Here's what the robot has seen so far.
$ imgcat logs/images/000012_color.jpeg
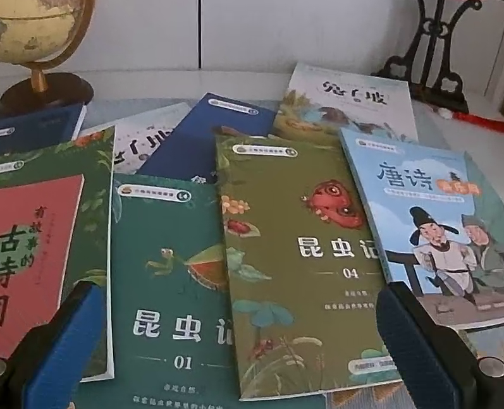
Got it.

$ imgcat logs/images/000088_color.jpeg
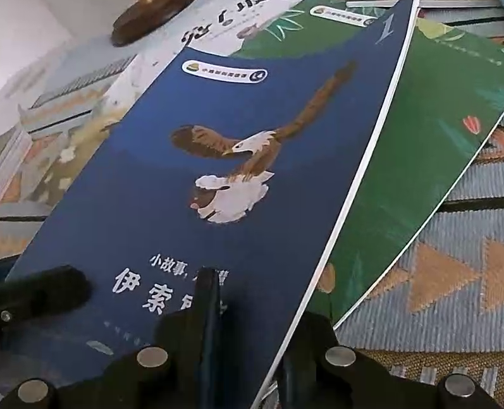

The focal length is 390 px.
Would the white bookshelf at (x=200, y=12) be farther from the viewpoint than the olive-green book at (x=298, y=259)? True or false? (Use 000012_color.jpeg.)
true
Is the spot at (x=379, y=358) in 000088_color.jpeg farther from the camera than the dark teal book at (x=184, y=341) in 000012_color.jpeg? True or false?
false
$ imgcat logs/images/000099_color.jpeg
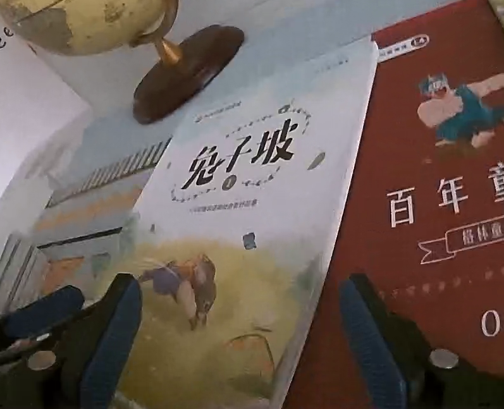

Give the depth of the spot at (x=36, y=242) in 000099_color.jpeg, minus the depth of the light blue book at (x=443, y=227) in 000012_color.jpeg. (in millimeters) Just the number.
68
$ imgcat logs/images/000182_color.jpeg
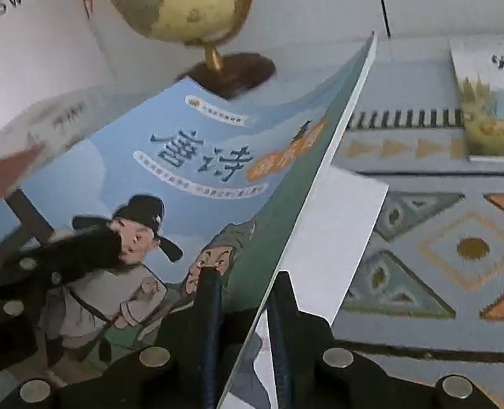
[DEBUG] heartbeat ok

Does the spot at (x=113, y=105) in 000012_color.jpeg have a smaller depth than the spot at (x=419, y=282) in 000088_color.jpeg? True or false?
false
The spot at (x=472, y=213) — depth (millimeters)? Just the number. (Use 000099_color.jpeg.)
117
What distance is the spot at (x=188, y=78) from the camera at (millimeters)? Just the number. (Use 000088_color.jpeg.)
226
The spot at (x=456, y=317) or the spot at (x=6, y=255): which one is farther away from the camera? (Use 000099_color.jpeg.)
spot at (x=6, y=255)
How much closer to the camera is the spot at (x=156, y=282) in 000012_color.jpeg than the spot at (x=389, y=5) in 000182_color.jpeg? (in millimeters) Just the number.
193
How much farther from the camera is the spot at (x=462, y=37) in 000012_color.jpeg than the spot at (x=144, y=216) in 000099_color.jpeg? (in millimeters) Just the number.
265
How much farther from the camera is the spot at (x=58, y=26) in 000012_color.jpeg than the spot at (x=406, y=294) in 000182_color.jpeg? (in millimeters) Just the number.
160
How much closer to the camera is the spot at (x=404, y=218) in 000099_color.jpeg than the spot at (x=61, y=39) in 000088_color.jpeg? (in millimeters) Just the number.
1668
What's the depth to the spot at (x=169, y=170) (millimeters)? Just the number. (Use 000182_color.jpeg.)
214
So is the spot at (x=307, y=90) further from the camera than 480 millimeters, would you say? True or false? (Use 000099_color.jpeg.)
false
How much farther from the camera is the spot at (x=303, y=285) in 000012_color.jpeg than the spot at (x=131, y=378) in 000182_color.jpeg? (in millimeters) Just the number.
173
